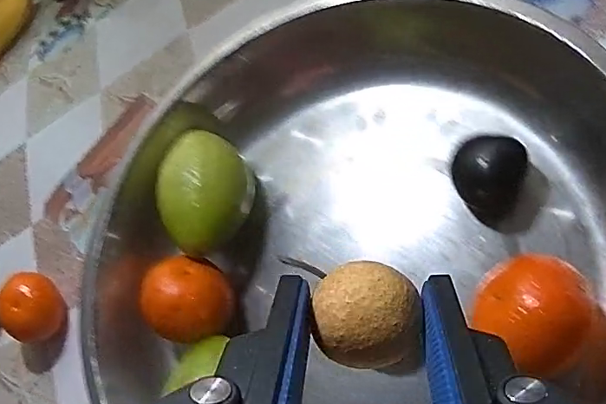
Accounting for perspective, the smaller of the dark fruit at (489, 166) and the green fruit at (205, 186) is the dark fruit.
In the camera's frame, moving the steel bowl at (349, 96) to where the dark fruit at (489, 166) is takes 4.9 centimetres right, 3.0 centimetres down and 5.2 centimetres back.
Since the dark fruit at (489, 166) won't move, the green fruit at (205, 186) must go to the right in the image to meet it.
